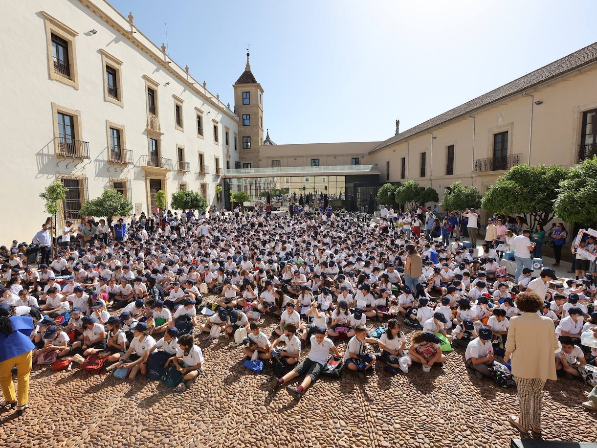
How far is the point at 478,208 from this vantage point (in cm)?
1873

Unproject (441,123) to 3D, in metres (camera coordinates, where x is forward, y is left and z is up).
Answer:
(24.12, -10.53, 7.46)

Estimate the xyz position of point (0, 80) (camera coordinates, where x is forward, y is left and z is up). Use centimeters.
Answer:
(1246, 1190, 573)

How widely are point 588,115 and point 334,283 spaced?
1377 centimetres

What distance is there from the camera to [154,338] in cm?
694

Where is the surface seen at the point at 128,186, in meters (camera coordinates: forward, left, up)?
(20.12, 10.82, 2.38)

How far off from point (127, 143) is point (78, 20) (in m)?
6.68

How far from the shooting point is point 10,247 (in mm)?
13024

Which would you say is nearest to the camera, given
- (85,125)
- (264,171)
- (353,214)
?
(85,125)

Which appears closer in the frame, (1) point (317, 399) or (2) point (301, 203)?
(1) point (317, 399)

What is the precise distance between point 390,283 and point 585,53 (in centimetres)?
1474

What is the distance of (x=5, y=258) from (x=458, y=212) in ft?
70.7

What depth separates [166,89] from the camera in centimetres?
2499

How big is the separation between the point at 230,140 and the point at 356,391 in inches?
1447

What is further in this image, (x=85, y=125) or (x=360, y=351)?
(x=85, y=125)

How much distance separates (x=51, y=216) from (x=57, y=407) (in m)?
13.0

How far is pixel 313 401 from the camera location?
4860 millimetres

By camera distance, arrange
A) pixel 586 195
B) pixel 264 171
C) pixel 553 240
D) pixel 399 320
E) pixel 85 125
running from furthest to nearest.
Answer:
pixel 264 171
pixel 85 125
pixel 553 240
pixel 586 195
pixel 399 320

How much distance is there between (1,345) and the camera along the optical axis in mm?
4129

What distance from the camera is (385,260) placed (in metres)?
11.0

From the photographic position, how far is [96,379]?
17.8 feet

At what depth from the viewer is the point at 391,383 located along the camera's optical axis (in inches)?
209

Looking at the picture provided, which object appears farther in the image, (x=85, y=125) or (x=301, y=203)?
(x=301, y=203)
